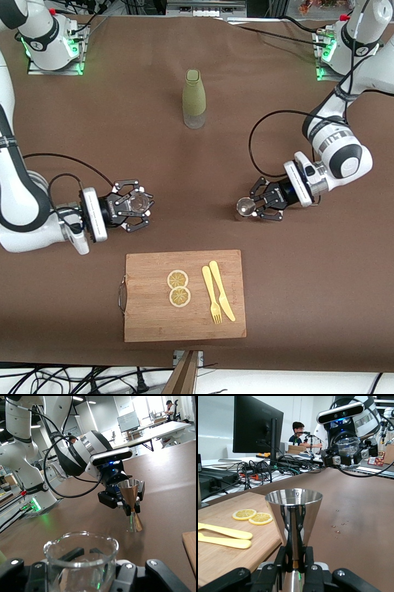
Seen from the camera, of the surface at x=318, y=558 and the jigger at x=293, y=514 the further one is the surface at x=318, y=558.
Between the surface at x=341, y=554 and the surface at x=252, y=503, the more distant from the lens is the surface at x=252, y=503.
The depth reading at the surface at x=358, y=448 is 33.5cm.
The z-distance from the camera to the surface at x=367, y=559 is 32.0cm.
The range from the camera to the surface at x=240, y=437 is 92.7cm.
